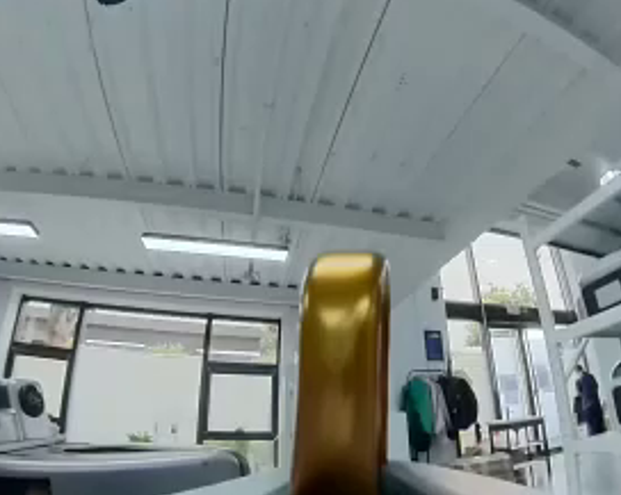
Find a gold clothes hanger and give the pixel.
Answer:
(341,384)

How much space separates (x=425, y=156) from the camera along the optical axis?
7.343ft

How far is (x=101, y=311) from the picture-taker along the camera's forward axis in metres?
4.036

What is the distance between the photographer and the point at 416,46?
1573 millimetres

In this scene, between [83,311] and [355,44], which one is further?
[83,311]

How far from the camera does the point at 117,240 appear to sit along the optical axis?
334.8cm

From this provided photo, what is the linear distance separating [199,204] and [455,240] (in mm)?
2073

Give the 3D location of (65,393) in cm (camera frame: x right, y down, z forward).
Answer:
(-288.4, 158.5, 344.1)

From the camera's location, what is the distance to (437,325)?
13.827 ft

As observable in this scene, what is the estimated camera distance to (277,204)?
2.648m

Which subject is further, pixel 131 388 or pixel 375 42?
pixel 131 388

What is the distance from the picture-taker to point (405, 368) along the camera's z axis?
384.7cm

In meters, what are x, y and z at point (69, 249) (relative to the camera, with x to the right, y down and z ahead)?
(-2.636, -0.020, 3.500)

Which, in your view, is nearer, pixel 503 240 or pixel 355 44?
pixel 355 44

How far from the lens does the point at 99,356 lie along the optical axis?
12.356 feet

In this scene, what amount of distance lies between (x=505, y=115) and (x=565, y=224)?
1.097 metres

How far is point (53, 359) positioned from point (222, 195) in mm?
3091

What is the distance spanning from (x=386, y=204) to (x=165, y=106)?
1722 millimetres
